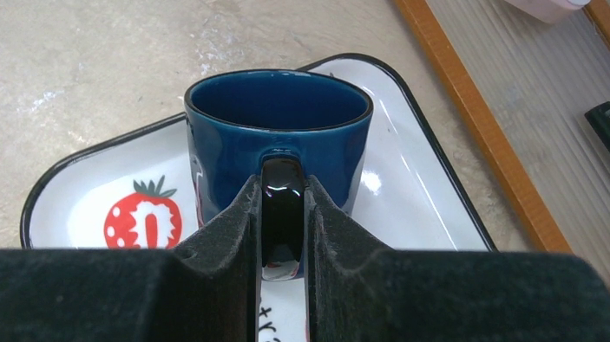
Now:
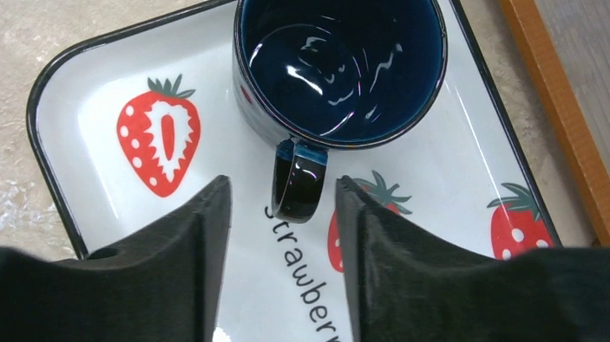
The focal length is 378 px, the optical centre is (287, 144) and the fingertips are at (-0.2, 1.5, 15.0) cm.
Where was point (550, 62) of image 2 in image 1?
[500, 146]
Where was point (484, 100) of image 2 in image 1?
[445, 183]
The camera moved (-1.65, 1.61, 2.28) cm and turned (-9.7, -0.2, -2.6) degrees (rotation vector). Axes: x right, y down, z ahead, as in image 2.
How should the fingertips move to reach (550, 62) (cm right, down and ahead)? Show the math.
Match in image 1: (500, 146)
Lens distortion: small
With the camera's turn undone = (500, 146) rotated by (9.7, 0.2, 2.6) degrees = (505, 91)
Shift in x = 505 − 550 = -45 px
Pixels from centre = 505 − 287 = 218 px
Depth = (focal length × move right − pixels from centre × move ahead) / shift = (378 × (-1.65) − 218 × 2.28) / (-45) = (-623.7 − 497.04) / (-45) = -1120.74 / (-45) = 24.9 cm
Right of the camera ≈ 17.6 cm
Down from the camera ≈ -5.5 cm
From the fingertips = (right, down, depth) − fingertips = (17.6, -5.5, 24.9) − (-0.2, 1.5, 15.0) = (17.8, -7.0, 9.9) cm
Is that point where the fingertips would close? no
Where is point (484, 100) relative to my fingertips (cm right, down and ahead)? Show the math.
Match in image 1: (445, 183)
Lens distortion: small
With the camera's turn undone = (445, 183) rotated by (9.7, 0.2, 2.6) degrees = (445, 126)
Shift in x = 445 − 484 = -39 px
Pixels from centre = 445 − 287 = 158 px
Depth = (focal length × move right − pixels from centre × move ahead) / shift = (378 × (-1.65) − 158 × 2.28) / (-39) = (-623.7 − 360.24) / (-39) = -983.94 / (-39) = 25.2 cm
Right of the camera ≈ 13.3 cm
Down from the camera ≈ -3.0 cm
From the fingertips = (right, down, depth) − fingertips = (13.3, -3.0, 25.2) − (-0.2, 1.5, 15.0) = (13.5, -4.5, 10.2) cm
Is that point where the fingertips would close? no
